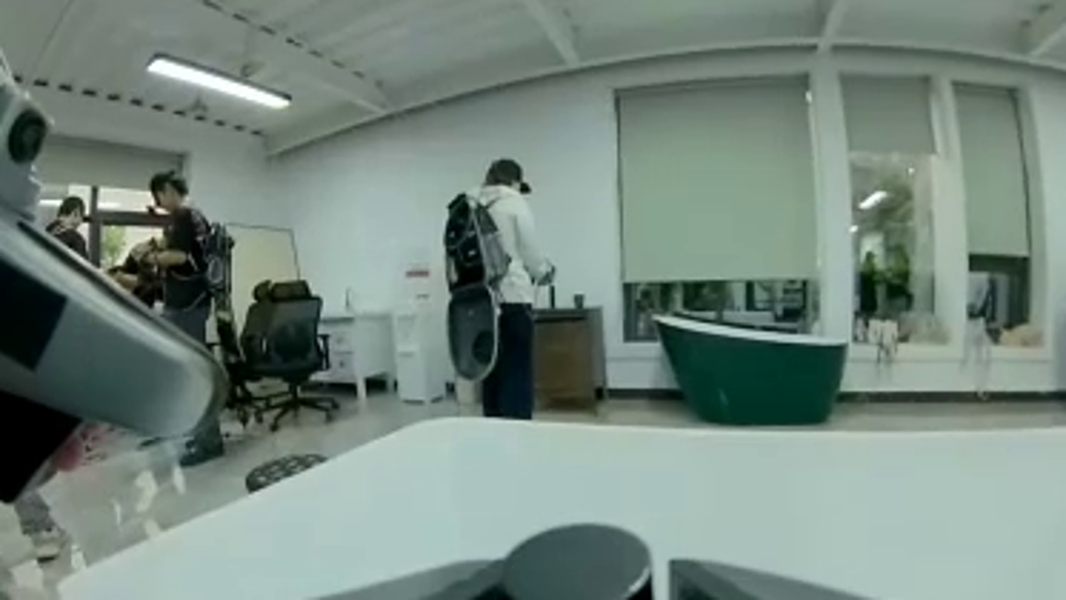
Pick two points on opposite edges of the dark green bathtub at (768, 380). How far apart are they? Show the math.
Real size ~ 106.6 cm
Opposite edges: (671, 366), (838, 390)
Size in pixels = sqrt((838 - 671)**2 + (390 - 366)**2) = 169 px
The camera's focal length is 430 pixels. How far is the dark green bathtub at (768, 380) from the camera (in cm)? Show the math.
Depth = focal length * real size / size in pixels = 430 * 106.6 / 169 = 271.2 cm
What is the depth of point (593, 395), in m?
3.019
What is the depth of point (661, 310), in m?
3.434
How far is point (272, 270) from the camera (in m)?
3.862
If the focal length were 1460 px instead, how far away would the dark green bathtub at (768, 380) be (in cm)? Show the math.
Depth = focal length * real size / size in pixels = 1460 * 106.6 / 169 = 920.9 cm
